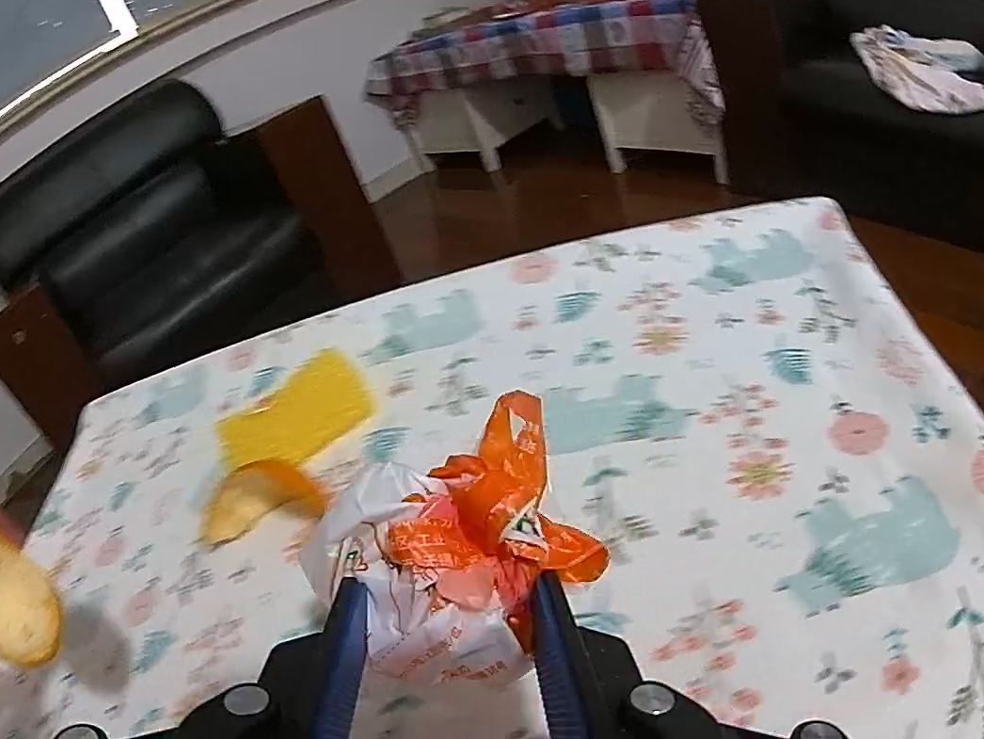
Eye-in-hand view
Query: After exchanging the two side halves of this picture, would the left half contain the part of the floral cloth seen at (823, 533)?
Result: yes
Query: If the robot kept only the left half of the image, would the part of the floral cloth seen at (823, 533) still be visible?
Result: no
